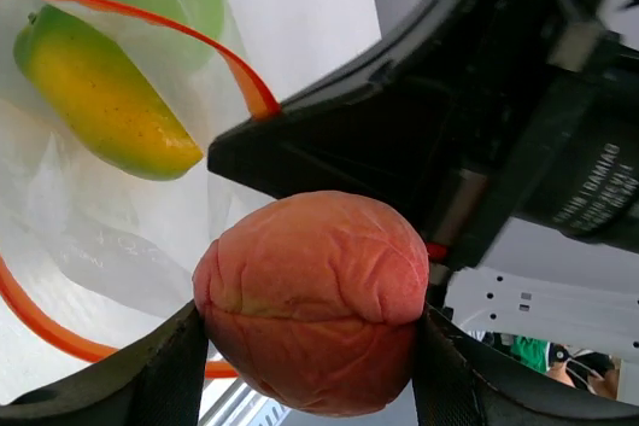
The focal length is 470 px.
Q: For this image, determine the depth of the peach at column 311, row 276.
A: 11.1 centimetres
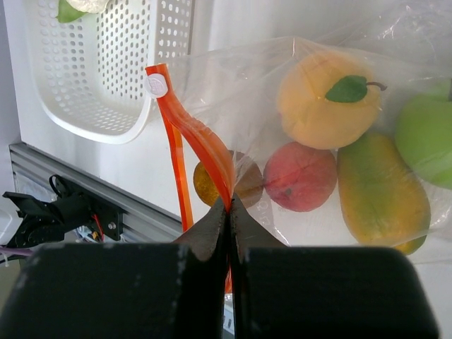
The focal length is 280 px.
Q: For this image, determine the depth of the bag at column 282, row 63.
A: 30.0 centimetres
